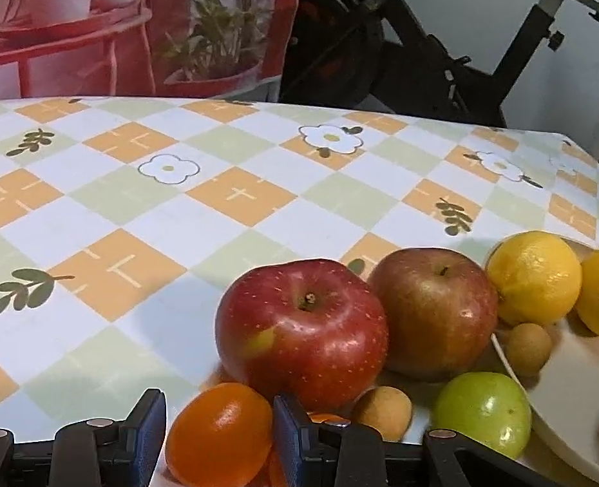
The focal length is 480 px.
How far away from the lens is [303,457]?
0.334ft

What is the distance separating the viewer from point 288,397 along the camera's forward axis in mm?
142

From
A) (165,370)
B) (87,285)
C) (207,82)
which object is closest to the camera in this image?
(165,370)

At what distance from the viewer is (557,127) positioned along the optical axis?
4.389 ft

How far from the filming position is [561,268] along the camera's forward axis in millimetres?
243

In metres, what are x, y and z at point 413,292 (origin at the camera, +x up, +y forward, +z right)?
(-0.020, 0.203, 0.049)

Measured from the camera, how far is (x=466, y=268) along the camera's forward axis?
218 millimetres

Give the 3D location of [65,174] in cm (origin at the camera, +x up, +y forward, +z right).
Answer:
(5.2, 31.3, -16.4)

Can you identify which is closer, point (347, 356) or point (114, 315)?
point (347, 356)

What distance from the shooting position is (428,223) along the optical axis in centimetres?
34.9

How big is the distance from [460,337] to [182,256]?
15.7 centimetres

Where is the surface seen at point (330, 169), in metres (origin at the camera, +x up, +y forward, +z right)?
(0.059, 0.383, 0.026)

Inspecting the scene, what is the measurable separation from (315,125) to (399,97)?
3.282ft

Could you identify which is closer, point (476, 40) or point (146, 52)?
point (146, 52)

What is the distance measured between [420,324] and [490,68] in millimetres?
1419

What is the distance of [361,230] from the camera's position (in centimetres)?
32.4

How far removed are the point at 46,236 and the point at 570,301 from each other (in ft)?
1.020

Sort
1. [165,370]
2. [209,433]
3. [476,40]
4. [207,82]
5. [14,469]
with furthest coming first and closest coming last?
[476,40] > [207,82] > [165,370] > [209,433] > [14,469]

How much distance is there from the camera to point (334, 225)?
0.322 metres

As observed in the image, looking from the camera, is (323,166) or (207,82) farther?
(207,82)

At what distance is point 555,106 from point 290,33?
85.0 cm

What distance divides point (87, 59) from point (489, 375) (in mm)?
872

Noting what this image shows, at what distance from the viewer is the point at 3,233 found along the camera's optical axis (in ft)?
0.831
